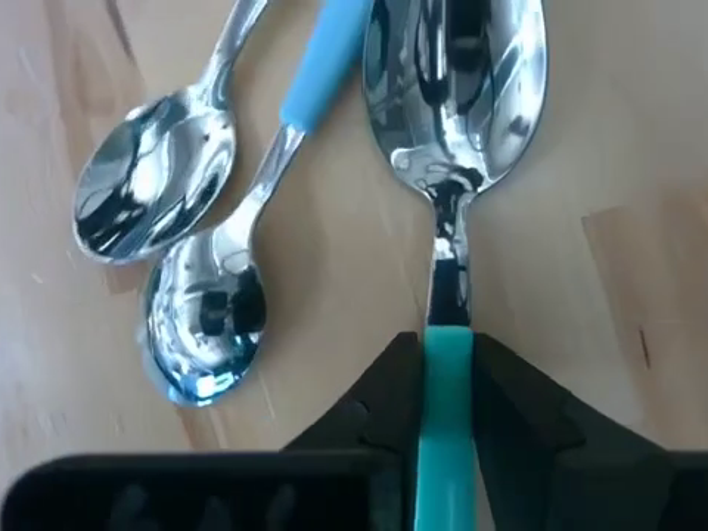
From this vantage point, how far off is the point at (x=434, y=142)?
90mm

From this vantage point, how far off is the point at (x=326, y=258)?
97mm

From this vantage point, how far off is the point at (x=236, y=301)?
97mm

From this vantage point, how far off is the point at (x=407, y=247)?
95mm

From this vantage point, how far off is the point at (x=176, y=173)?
98mm

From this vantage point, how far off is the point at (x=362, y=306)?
97mm

